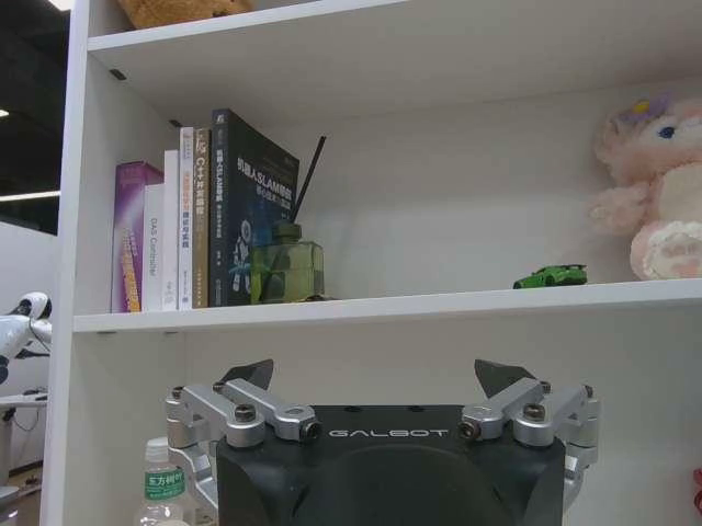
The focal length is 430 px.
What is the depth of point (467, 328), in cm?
63.6
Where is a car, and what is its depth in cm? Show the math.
Position in the image: (551, 275)
Endpoints: (519, 278), (586, 273)
Size in pixels = √((586 − 519)² + (278 − 273)²) = 67 px
Real size ≈ 6.7 cm
Depth = focal length × real size ÷ size in pixels = 430 × 6.7 ÷ 67 = 43.0 cm
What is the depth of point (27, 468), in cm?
354.4
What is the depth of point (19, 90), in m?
3.972
